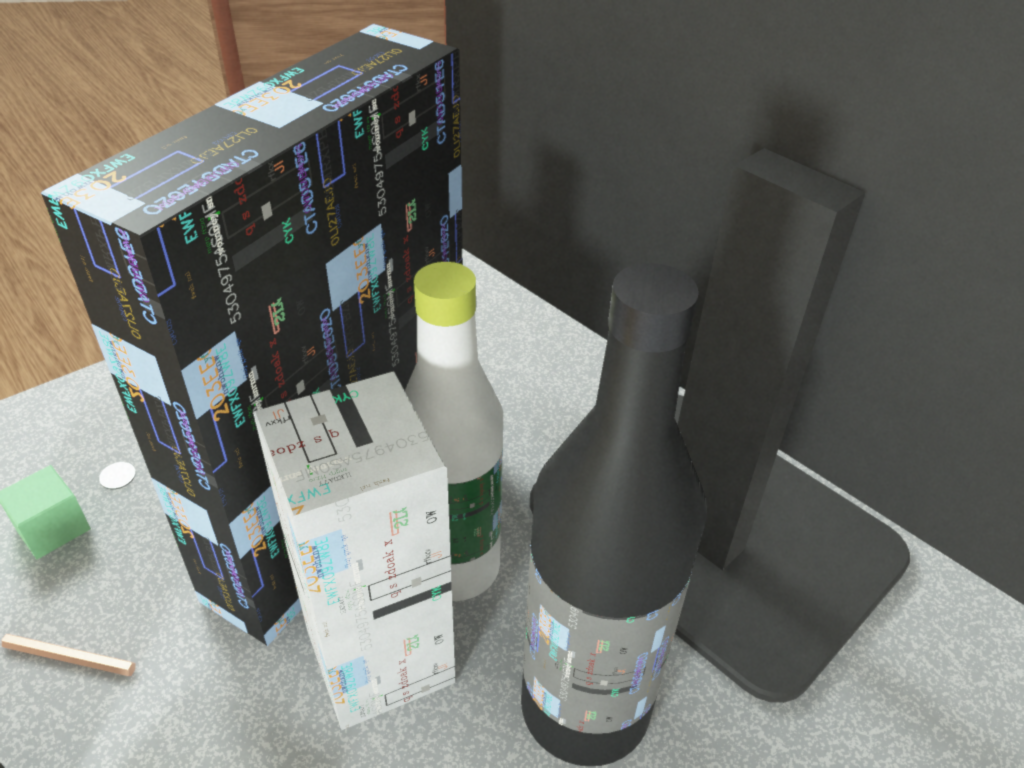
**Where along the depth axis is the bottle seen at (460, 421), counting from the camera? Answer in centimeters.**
~46.4 cm.

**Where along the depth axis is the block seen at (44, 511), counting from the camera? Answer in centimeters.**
~56.4 cm.

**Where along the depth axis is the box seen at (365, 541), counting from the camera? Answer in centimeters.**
~40.1 cm.

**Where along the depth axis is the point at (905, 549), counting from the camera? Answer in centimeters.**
~59.1 cm.

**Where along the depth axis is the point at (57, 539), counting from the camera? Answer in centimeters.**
~58.2 cm.

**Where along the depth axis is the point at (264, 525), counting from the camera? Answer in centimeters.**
~48.5 cm.

